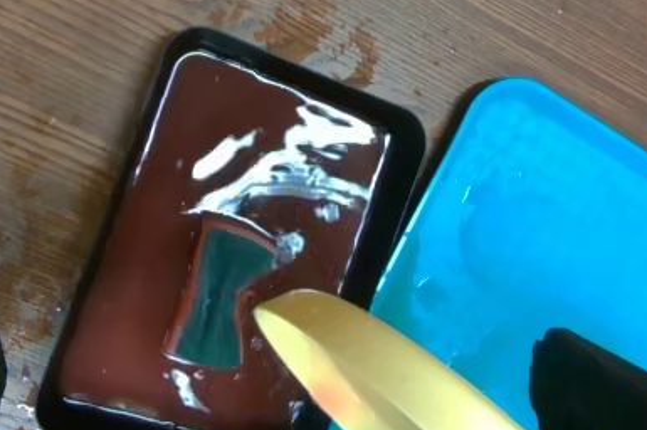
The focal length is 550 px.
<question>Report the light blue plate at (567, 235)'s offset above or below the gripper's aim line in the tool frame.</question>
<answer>17.8cm down.</answer>
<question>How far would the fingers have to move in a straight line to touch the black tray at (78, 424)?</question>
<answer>Approx. 32.6cm.</answer>
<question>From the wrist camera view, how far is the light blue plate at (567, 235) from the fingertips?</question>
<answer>Approx. 42.4cm.</answer>
